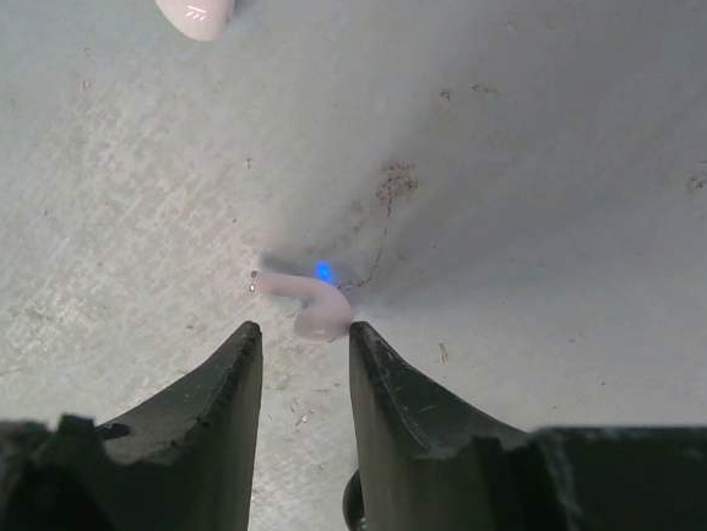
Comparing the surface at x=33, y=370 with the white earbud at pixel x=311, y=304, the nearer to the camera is the white earbud at pixel x=311, y=304.
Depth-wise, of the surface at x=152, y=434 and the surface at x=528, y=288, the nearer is the surface at x=152, y=434.
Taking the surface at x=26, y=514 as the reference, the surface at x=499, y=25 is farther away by 3.4 in.
